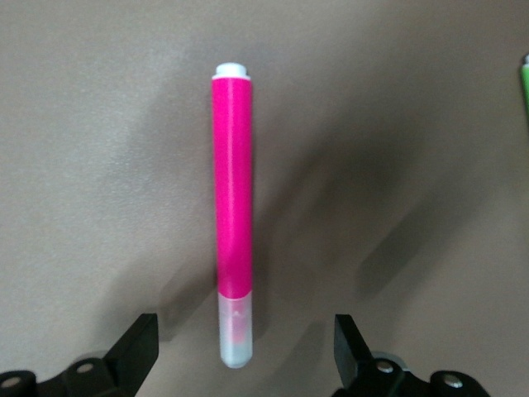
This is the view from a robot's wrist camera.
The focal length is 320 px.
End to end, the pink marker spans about 5.4 inches.
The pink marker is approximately 0.6 inches in width.
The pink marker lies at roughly 4.9 inches from the camera.
